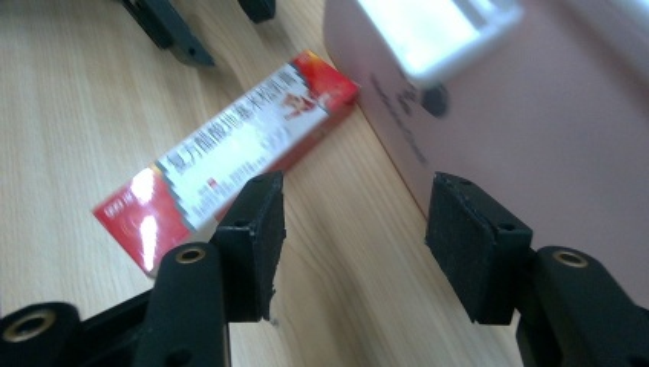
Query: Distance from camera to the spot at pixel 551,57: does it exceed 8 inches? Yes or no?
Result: No
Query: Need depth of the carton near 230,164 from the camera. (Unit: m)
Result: 0.160 meters
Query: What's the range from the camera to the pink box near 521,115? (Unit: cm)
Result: 10.3 centimeters
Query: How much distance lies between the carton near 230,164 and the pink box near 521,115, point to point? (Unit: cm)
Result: 12.1 centimeters
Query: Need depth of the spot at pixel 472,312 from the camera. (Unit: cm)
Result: 7.9 centimeters
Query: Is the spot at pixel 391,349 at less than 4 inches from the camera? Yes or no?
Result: No
